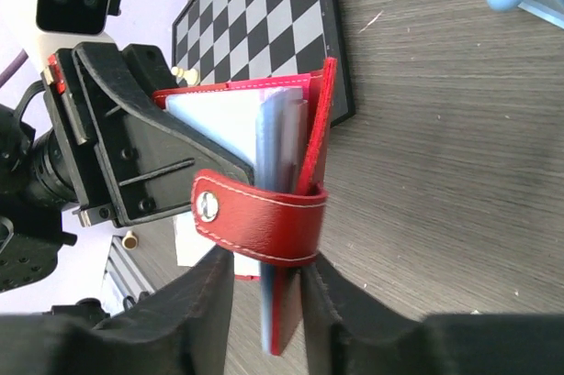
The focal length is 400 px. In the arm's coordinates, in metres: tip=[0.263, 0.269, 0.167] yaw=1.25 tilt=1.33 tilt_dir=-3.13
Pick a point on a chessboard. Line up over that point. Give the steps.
Chessboard: pixel (253, 31)
Where the gripper would land: (466, 278)
Gap right in the image ≈ -0.180 m
Gap up in the image ≈ 0.278 m
Image right, in the arm's axes = (cos(yaw), sin(yaw)) = (cos(1.25), sin(1.25)) = (0.315, 0.949)
Image up, in the arm's axes = (-sin(yaw), cos(yaw)) = (-0.949, 0.315)
Move = gap right · image right + gap up · image up = -0.180 · (0.315, 0.949) + 0.278 · (-0.949, 0.315) = (-0.321, -0.083) m
Target = tip + move = (0.263, 0.269) + (-0.321, -0.083) = (-0.058, 0.186) m
Distance to move = √((-0.321)² + (-0.083)²) = 0.332 m
Lined up to begin with (within 0.02 m)? 0.332 ≥ 0.02, so no
